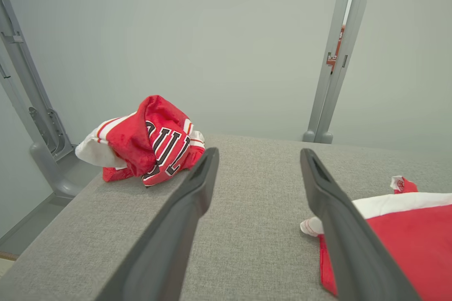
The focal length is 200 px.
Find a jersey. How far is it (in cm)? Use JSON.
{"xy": [148, 140], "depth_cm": 26.7}
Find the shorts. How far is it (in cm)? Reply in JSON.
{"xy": [437, 234], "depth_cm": 20.0}
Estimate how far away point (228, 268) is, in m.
0.202
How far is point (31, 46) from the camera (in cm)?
64.1
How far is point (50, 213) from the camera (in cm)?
59.9
